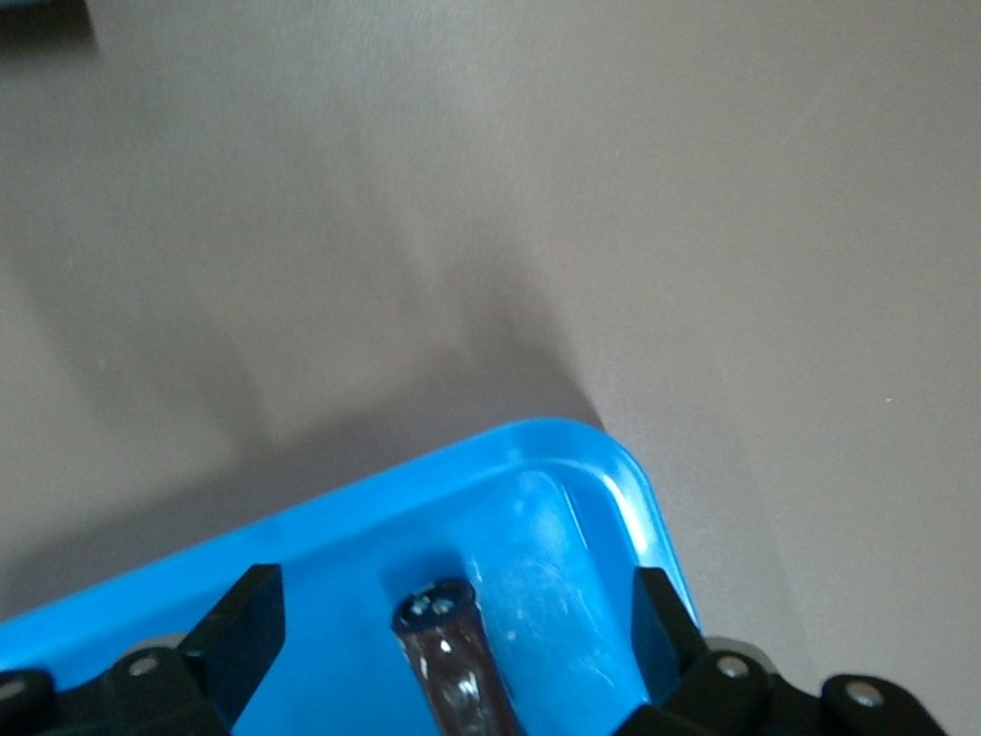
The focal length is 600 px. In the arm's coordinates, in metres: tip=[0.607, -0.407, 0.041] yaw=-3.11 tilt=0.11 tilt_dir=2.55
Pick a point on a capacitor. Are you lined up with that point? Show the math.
Capacitor: at (449, 652)
Where the gripper would land: (454, 531)
Gap right in the image ~ -0.003 m
Gap up in the image ~ -0.029 m
Image right, in the arm's axes = (cos(yaw), sin(yaw)) = (cos(-3.11), sin(-3.11)) = (-1.000, -0.032)
Image up, in the arm's axes = (-sin(yaw), cos(yaw)) = (0.032, -1.000)
Move = gap right * image right + gap up * image up = -0.003 * (-1.000, -0.032) + (-0.029) * (0.032, -1.000) = (0.002, 0.029) m
Target = tip + move = (0.607, -0.407) + (0.002, 0.029) = (0.609, -0.378) m
Distance to move = sqrt(0.002**2 + 0.029**2) = 0.029 m
Lined up (within 0.02 m)? 0.029 >= 0.02, so no
